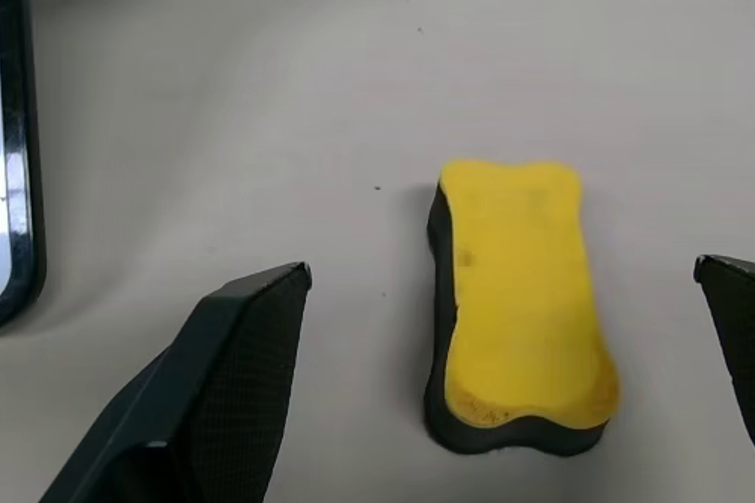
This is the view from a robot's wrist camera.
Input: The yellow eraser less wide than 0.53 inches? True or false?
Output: false
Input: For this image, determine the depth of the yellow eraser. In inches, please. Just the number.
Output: 5
